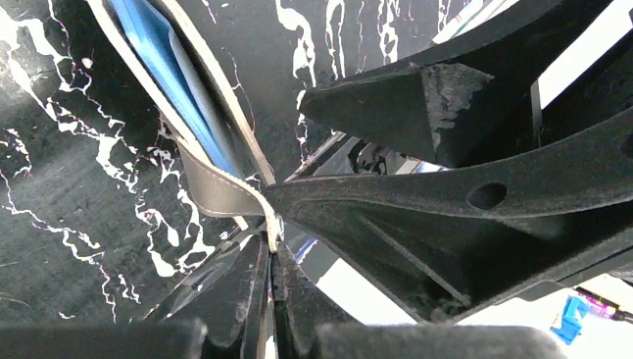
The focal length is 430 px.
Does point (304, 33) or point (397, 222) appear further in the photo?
point (304, 33)

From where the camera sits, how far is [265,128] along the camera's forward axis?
276 mm

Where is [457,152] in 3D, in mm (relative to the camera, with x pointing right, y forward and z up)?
(61, 192, 12)

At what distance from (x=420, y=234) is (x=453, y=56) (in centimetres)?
6.7

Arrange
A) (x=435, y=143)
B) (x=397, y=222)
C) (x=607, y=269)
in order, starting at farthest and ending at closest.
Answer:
(x=435, y=143)
(x=397, y=222)
(x=607, y=269)

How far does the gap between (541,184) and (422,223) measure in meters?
0.040

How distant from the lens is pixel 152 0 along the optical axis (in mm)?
168

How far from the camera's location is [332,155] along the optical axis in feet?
1.162

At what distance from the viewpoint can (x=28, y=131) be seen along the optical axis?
0.530 ft

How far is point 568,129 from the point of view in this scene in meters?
0.143

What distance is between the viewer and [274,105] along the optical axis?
0.277 metres

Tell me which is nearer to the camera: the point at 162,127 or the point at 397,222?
the point at 397,222

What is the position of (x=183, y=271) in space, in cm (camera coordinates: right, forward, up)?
(-8.4, 26.0, -5.8)

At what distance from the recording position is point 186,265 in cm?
26.0

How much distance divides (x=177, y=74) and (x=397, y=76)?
0.085 meters

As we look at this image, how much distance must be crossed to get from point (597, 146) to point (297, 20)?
20.4cm

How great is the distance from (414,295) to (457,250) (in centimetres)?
2.5

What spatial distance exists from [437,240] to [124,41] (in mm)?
133

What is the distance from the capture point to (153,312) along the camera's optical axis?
0.252m

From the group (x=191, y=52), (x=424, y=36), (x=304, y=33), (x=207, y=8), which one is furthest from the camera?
(x=424, y=36)

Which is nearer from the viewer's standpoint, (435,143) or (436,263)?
(436,263)

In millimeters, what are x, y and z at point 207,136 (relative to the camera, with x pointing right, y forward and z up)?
(-40, 154, 16)

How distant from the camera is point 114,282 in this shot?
0.219 m
